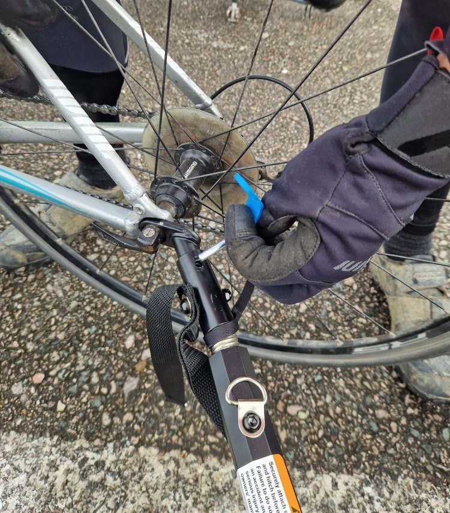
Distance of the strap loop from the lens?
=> 409 millimeters
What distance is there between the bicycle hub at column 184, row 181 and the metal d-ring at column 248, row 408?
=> 262 millimeters
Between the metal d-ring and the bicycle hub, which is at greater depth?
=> the bicycle hub
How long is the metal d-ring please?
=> 46 millimeters
